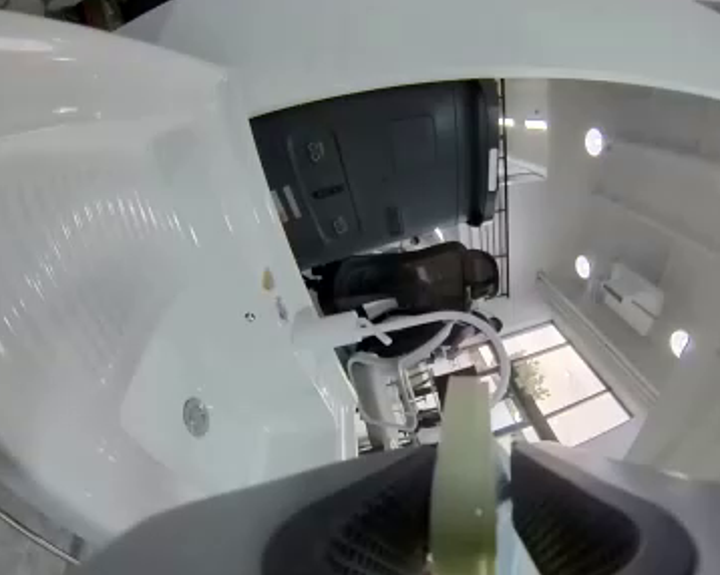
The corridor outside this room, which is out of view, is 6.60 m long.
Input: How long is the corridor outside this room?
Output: The corridor outside this room is 6.60 m long.
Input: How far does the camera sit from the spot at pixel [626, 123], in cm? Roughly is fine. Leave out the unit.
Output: 360
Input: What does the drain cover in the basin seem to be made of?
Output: Shiny metal
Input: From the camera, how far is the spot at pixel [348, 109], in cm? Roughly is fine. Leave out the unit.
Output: 72
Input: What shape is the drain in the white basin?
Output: Round
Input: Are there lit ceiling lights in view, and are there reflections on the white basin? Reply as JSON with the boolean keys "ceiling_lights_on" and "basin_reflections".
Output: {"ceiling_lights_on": true, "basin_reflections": true}
